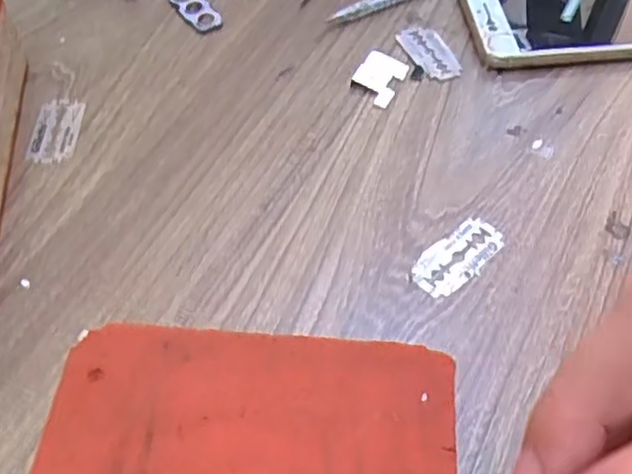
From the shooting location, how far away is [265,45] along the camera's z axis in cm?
35.2

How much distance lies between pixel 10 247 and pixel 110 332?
9.8 cm

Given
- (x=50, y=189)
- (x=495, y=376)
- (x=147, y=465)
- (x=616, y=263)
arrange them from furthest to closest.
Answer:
(x=50, y=189) → (x=616, y=263) → (x=495, y=376) → (x=147, y=465)

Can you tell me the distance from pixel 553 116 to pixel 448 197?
0.239 feet

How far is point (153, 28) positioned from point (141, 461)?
0.852ft

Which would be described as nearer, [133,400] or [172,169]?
[133,400]

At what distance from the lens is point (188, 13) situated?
36.8cm

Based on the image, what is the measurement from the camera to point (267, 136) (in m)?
0.312

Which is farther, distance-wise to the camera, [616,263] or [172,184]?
[172,184]

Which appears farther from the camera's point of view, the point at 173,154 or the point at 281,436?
the point at 173,154

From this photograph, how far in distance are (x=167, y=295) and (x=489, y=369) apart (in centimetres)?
12.5

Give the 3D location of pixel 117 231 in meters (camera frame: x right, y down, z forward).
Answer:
(-0.084, -0.002, 0.281)

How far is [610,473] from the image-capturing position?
0.445 feet

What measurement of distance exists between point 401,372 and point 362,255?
83 millimetres

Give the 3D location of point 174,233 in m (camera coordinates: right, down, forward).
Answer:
(-0.059, -0.001, 0.281)

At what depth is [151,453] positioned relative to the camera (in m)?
0.181

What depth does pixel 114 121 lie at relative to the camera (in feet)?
1.052

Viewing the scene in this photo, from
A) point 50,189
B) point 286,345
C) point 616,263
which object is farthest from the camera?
point 50,189

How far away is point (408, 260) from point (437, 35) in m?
0.144

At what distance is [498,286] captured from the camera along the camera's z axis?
0.853ft

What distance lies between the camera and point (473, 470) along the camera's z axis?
217 mm

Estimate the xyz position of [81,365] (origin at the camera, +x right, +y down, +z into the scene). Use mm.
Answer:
(-69, 38, 197)

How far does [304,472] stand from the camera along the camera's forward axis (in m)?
0.177
